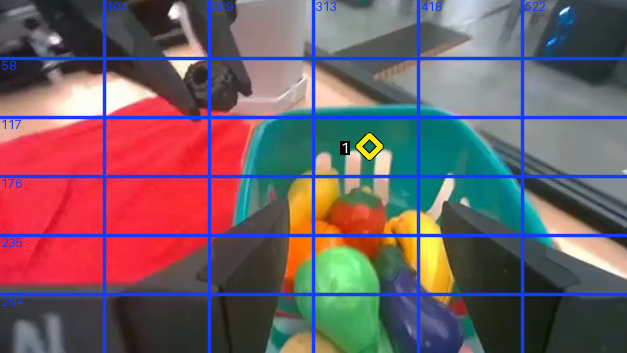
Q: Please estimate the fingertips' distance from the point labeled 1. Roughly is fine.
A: 20 centimeters.
